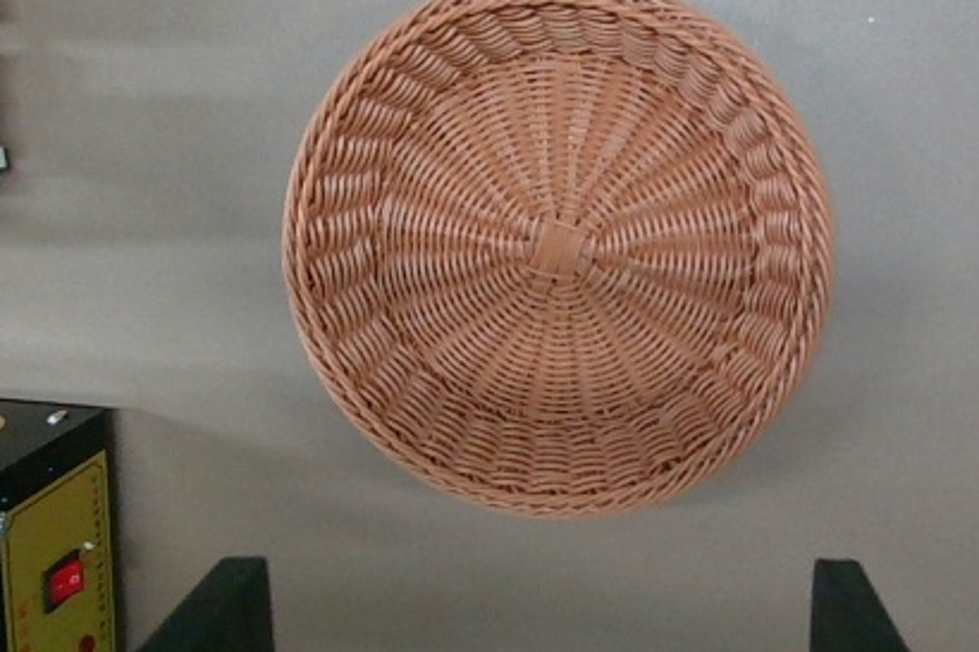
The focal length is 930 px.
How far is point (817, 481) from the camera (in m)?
0.567
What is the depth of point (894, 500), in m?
0.567
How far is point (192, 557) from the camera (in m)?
0.595
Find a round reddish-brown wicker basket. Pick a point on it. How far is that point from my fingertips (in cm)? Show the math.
Where the fingertips would meet: at (549, 574), depth ~ 16.3 cm
Round reddish-brown wicker basket: at (555, 230), depth ~ 53.2 cm
Forward = object depth - fingertip depth = 53.2 - 16.3 = 36.9 cm
Right of the fingertips ~ -2.4 cm
Down from the fingertips ~ -7.9 cm
Distance = sqrt(forward**2 + right**2 + down**2) = sqrt(36.9**2 + (-2.4)**2 + (-7.9)**2) = 37.8 cm
